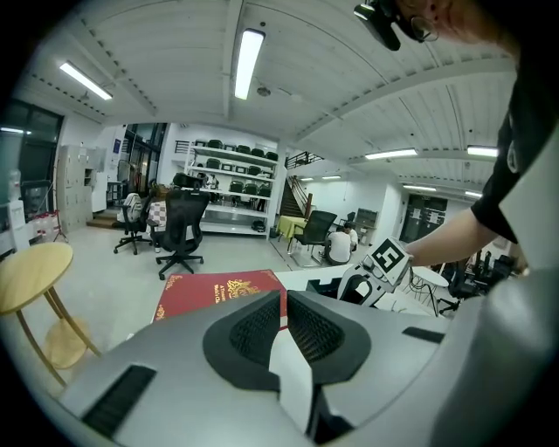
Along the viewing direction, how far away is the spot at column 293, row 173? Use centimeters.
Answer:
about 572.5 centimeters
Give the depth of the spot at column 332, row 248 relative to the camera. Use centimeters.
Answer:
about 230.8 centimeters
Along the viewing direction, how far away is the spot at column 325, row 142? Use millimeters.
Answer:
about 3314 millimeters
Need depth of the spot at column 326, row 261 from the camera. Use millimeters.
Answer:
about 2540 millimeters
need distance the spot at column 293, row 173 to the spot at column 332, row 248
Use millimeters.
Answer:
about 4424 millimeters
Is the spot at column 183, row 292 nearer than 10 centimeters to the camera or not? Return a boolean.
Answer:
false
